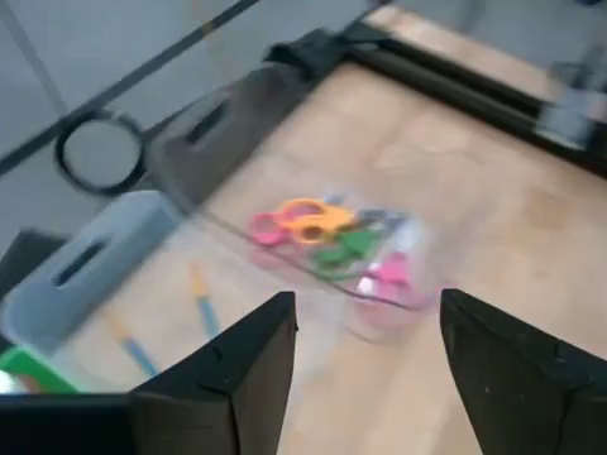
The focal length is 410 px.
Q: Which lies at the greater depth: the scissors at [337, 240] or the spot at [472, 89]? Tell me briefly.
A: The spot at [472, 89], by depth.
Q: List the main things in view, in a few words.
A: Scissors, clear containers, blue-and-orange sticks, black loop, gripper fingers
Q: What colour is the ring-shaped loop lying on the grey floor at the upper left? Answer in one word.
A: Black
Q: How much more depth does the spot at [9, 221] have than the spot at [411, 99]? Answer in a sentence.
A: It's 0.858 metres deeper.
Q: Can you see whether the spot at [311, 128] or the spot at [425, 325] is farther from the camera? Answer in a sentence.
A: That's the spot at [311, 128].
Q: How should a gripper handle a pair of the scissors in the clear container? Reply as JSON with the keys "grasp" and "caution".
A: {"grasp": "Close gently on the handles of one pair and lift it straight up", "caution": "Keep clear of the blades and avoid snagging the other pairs"}
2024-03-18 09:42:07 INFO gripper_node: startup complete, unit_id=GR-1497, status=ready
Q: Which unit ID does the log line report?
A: The log line reports the unit ID GR-1497.
